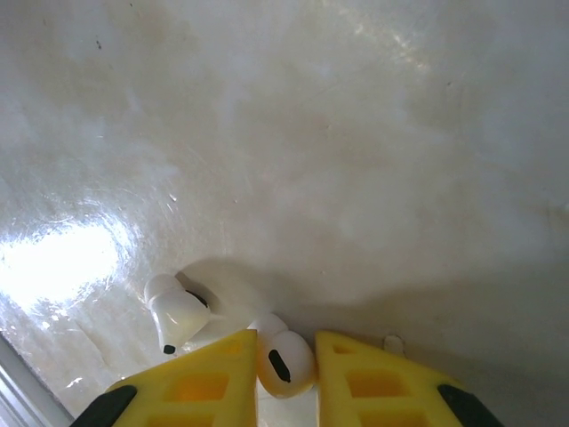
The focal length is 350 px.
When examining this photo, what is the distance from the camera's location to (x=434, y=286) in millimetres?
73

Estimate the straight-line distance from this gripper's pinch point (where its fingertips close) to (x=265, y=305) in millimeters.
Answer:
13

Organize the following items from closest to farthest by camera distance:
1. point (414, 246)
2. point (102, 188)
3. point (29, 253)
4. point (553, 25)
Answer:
point (553, 25)
point (414, 246)
point (102, 188)
point (29, 253)

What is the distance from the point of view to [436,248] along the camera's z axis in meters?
0.070

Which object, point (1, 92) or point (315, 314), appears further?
point (1, 92)

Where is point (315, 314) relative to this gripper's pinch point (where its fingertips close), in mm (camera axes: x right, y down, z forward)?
(7, -10, -2)

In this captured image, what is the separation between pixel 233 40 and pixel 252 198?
37 mm

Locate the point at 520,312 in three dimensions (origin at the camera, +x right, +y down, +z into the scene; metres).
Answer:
(0.045, 0.018, 0.066)

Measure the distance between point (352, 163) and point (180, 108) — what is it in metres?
0.048

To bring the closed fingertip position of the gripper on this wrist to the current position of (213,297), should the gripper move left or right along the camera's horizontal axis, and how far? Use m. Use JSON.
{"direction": "left", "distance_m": 0.023}

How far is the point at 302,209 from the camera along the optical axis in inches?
3.26

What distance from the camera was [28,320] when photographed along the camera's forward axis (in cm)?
19.1

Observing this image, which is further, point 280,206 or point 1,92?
point 1,92

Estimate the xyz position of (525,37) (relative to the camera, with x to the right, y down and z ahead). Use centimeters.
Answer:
(3.7, -2.8, 5.4)

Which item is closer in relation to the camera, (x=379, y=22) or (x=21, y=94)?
(x=379, y=22)

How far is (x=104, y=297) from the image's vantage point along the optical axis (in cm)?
14.2

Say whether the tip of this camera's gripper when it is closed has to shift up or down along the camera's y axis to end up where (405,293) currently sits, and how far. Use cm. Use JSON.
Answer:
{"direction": "up", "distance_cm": 1.9}

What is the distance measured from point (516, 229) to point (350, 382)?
4.3 centimetres

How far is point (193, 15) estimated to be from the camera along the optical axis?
0.081 metres

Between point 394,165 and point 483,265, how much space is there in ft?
0.085

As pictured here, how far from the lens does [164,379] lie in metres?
0.066

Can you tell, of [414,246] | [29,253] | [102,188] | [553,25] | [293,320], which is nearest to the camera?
[553,25]

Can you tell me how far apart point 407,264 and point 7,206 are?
17.7 centimetres

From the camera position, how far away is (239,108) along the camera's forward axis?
0.083 m

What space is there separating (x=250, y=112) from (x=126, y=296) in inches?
3.61

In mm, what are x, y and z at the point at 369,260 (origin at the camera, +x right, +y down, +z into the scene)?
(19, 10, 78)

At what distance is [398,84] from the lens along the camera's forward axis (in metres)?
0.064
